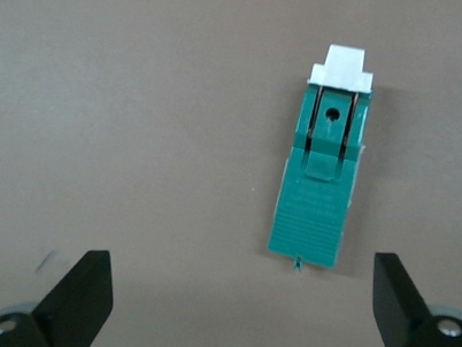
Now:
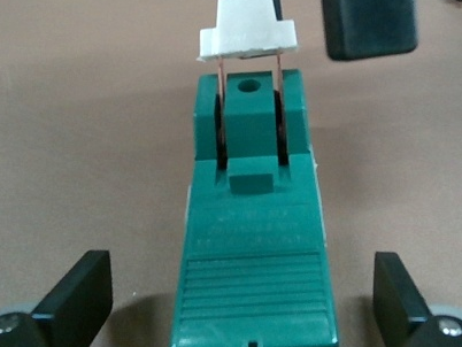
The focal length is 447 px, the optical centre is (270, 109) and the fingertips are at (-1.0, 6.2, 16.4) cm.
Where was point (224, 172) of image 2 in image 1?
[307, 158]
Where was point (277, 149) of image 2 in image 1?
[339, 153]
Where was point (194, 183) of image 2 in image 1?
[290, 161]
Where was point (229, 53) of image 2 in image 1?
[327, 86]
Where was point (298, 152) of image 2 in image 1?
[350, 159]
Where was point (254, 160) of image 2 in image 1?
[324, 157]
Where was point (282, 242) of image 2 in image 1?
[324, 215]
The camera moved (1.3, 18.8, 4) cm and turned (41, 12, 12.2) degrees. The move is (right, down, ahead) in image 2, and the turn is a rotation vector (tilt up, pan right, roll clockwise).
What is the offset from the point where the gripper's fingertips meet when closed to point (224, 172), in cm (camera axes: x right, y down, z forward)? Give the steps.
Same point in image 1: (307, 158)
Lens distortion: small
Without the rotation = (307, 158) rotated by (-41, -12, -12.2) degrees = (264, 588)
Parallax in y = 588 - 172 = 416 px
Pixels from centre = 588 - 109 = 479 px
Depth = (focal length * move down - pixels from centre * move ahead) / parallax = (447 * 18.8 - 479 * 4) / 416 = (8403.6 - 1916) / 416 = 6487.6 / 416 = 15.6 cm
Right of the camera = (x - centre x) * depth / focal length = (224 - 270) * 15.6 / 447 = -1.6 cm
Down from the camera = (y - centre y) * depth / focal length = (172 - 109) * 15.6 / 447 = 2.2 cm
From the fingertips = (right, down, depth) - fingertips = (-1.6, 2.2, 15.6) - (-1.0, 6.2, 16.4) = (-0.6, -4.0, -0.8) cm
Would closing now pinch that exact spot? no
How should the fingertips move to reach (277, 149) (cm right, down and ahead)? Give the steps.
Same point in image 1: (339, 153)
Lens distortion: small
Without the rotation = (339, 153) rotated by (-41, -12, -12.2) degrees = (306, 560)
Parallax in y = 560 - 149 = 411 px
Pixels from centre = 560 - 109 = 451 px
Depth = (focal length * move down - pixels from centre * move ahead) / parallax = (447 * 18.8 - 451 * 4) / 411 = (8403.6 - 1804) / 411 = 6599.6 / 411 = 16.1 cm
Right of the camera = (x - centre x) * depth / focal length = (277 - 270) * 16.1 / 447 = 0.3 cm
Down from the camera = (y - centre y) * depth / focal length = (149 - 109) * 16.1 / 447 = 1.4 cm
From the fingertips = (right, down, depth) - fingertips = (0.3, 1.4, 16.1) - (-1.0, 6.2, 16.4) = (1.3, -4.8, -0.3) cm
Would closing now pinch that exact spot? no
